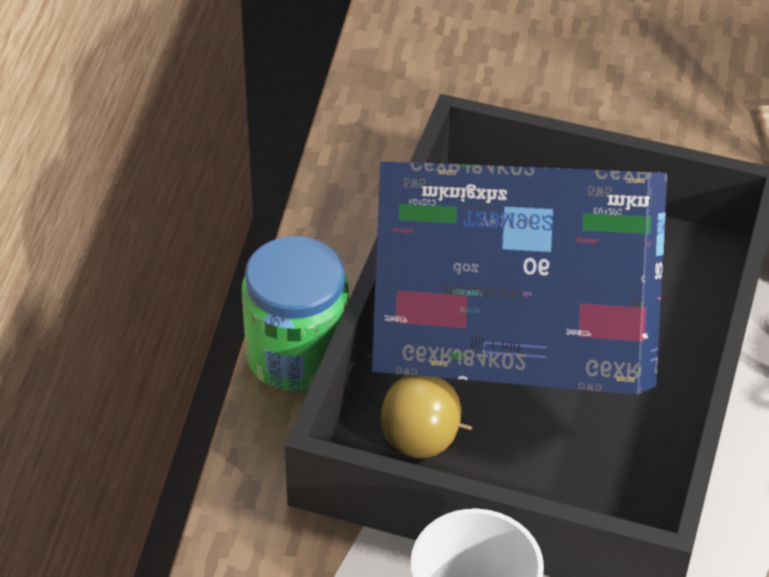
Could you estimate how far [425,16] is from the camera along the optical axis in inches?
69.65

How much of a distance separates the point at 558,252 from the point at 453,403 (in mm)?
143

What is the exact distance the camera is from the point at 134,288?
6.825ft

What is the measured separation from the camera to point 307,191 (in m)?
1.608

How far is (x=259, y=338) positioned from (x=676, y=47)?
56.4 centimetres

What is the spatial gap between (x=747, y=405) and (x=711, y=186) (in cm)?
20.2

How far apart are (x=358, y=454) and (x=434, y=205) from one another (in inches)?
7.71

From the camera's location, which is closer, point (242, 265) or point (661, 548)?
point (661, 548)

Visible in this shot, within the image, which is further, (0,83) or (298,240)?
(0,83)

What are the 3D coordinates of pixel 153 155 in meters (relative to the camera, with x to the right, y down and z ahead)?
(-0.262, -0.151, 2.077)

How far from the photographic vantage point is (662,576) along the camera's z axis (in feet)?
4.264

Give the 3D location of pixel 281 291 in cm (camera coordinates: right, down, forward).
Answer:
(-7.9, 0.3, 139.1)

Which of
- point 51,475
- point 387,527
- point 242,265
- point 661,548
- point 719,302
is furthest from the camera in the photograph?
point 242,265

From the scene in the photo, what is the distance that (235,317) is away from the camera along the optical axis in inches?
101.59

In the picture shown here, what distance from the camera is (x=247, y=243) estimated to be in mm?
2676

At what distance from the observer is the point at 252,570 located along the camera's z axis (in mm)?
1345

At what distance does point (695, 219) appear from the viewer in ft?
5.182
